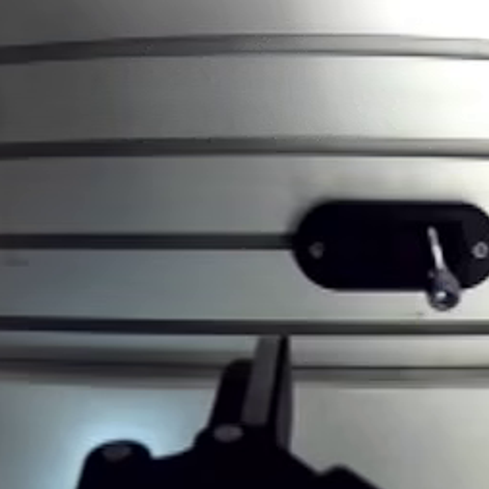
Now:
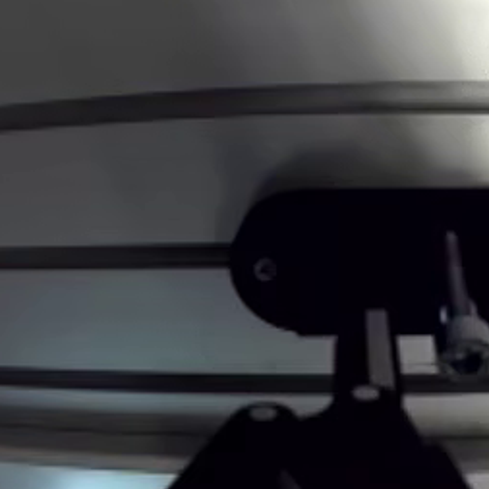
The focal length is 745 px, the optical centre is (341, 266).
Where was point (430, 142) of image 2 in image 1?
[417, 174]
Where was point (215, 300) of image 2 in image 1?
[279, 271]
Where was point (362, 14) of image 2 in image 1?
[382, 96]
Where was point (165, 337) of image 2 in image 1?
[241, 296]
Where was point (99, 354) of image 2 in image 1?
[193, 308]
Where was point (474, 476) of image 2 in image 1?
[441, 393]
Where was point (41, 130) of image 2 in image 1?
[171, 156]
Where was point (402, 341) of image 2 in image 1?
[396, 299]
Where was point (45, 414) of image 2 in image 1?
[143, 354]
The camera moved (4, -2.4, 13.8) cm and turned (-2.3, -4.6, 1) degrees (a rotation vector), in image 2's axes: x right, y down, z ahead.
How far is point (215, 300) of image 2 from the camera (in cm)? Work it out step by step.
Match in image 1: (279, 271)
Lens distortion: small
With the camera's turn undone = (279, 271) rotated by (2.3, 4.6, -1) degrees = (339, 242)
Disparity in x = 339 - 215 = 124 px
Pixels from centre = 339 - 341 = -2 px
Depth = (focal length * move right - pixels from centre * move ahead) / disparity = (745 * 4 - (-2) * 13.8) / 124 = (2980 - (-27.6)) / 124 = 3007.6 / 124 = 24.3 cm
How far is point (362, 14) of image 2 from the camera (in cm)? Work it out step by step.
Match in image 1: (382, 96)
Lens distortion: too large to triangulate
Estimated depth: about 20.1 cm
